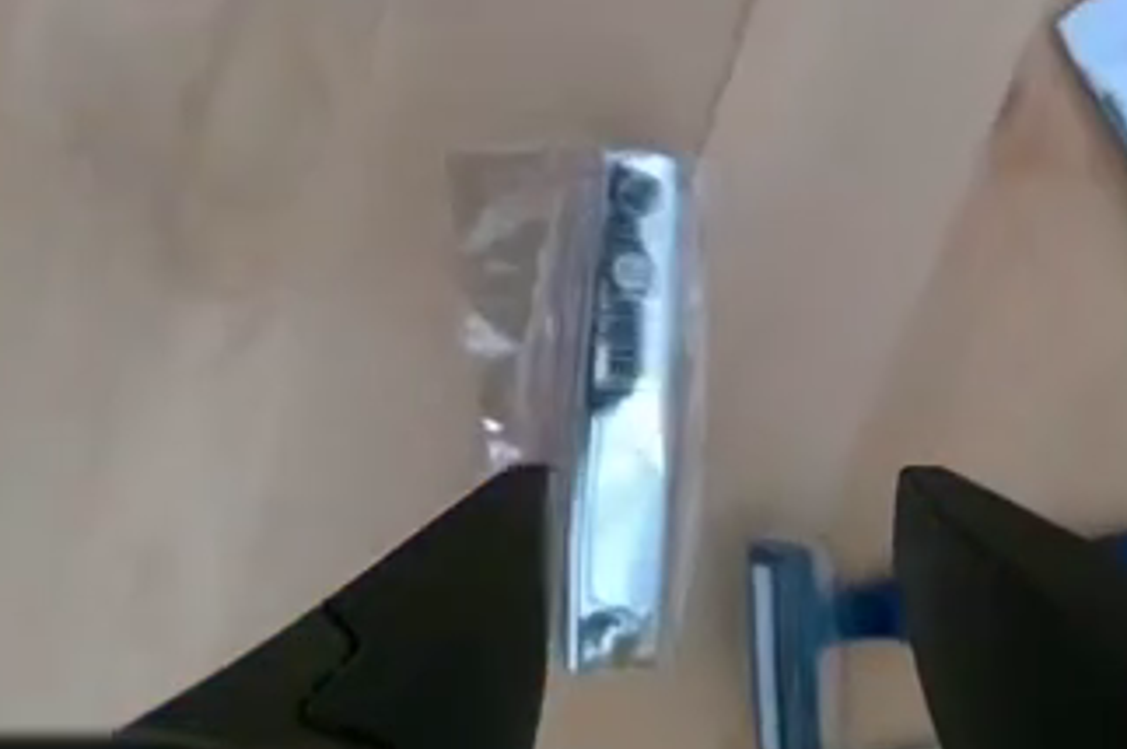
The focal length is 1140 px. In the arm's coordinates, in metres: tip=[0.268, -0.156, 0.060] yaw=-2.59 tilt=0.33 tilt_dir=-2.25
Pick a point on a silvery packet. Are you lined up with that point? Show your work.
Silvery packet: pixel (593, 390)
Where the gripper would land: (579, 375)
Offset right in the picture ~ 0.001 m
Offset up in the picture ~ -0.002 m
Picture right, in the arm's axes = (cos(yaw), sin(yaw)) = (cos(-2.59), sin(-2.59)) = (-0.852, -0.524)
Picture up, in the arm's axes = (-sin(yaw), cos(yaw)) = (0.524, -0.852)
Move = offset right * picture right + offset up * picture up = 0.001 * (-0.852, -0.524) + (-0.002) * (0.524, -0.852) = (-0.002, 0.001) m
Goal = tip + move = (0.268, -0.156) + (-0.002, 0.001) = (0.266, -0.155) m
Distance to move = sqrt((-0.002)**2 + 0.001**2) = 0.002 m
Lined up (within 0.02 m)? 0.002 < 0.02, so yes
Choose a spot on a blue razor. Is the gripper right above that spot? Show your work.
Blue razor: pixel (796, 652)
Where the gripper would land: (579, 375)
Offset right in the picture ~ 0.037 m
Offset up in the picture ~ -0.051 m
Picture right, in the arm's axes = (cos(yaw), sin(yaw)) = (cos(-2.59), sin(-2.59)) = (-0.852, -0.524)
Picture up, in the arm's axes = (-sin(yaw), cos(yaw)) = (0.524, -0.852)
Move = offset right * picture right + offset up * picture up = 0.037 * (-0.852, -0.524) + (-0.051) * (0.524, -0.852) = (-0.058, 0.024) m
Goal = tip + move = (0.268, -0.156) + (-0.058, 0.024) = (0.210, -0.132) m
Distance to move = sqrt((-0.058)**2 + 0.024**2) = 0.063 m
Lined up (within 0.02 m)? 0.063 >= 0.02, so no
